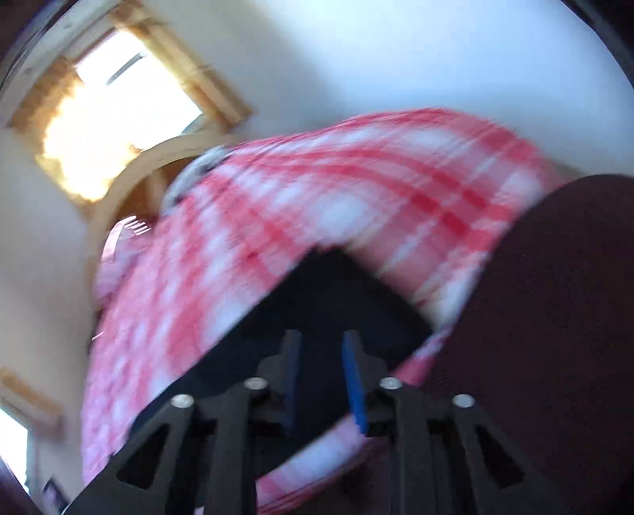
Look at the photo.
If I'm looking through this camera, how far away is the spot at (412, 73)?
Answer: The range from the camera to the spot at (412, 73) is 895 millimetres.
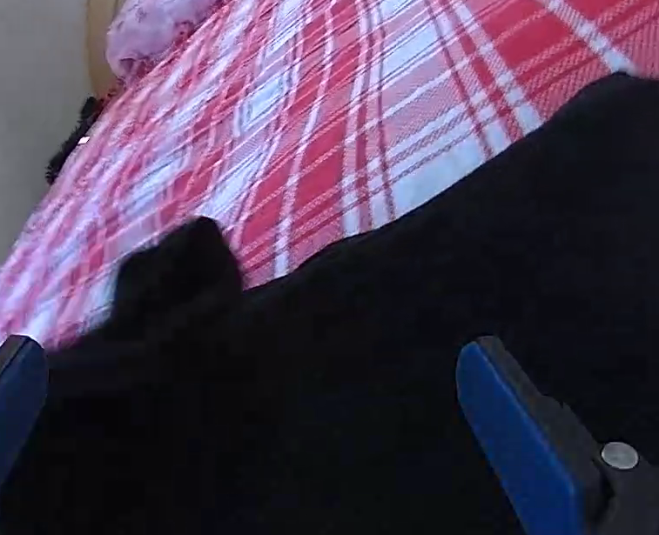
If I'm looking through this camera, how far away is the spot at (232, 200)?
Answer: The range from the camera to the spot at (232, 200) is 371 millimetres.
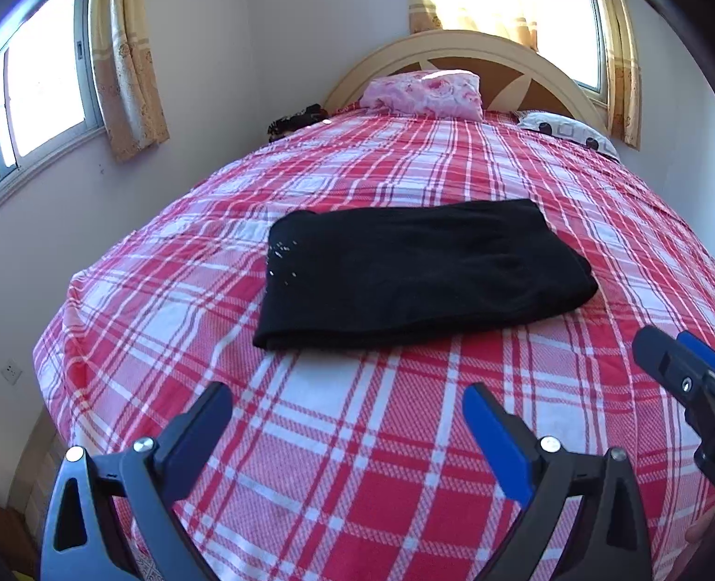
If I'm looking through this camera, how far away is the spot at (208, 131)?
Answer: The range from the camera to the spot at (208, 131) is 1297 millimetres.
